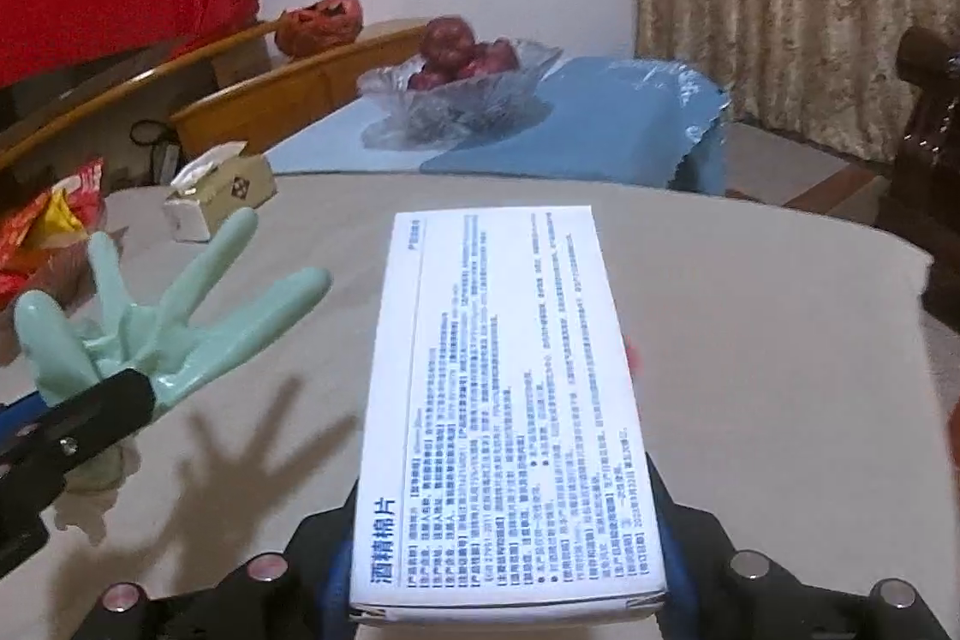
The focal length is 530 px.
Q: Is the white box near (508, 406) small enough across to fit a 0.027 m opening?
1. Yes
2. No
A: 2.
Q: depth of the white box near (508, 406)
1. 0.028 m
2. 0.066 m
3. 0.102 m
4. 0.043 m
A: 3.
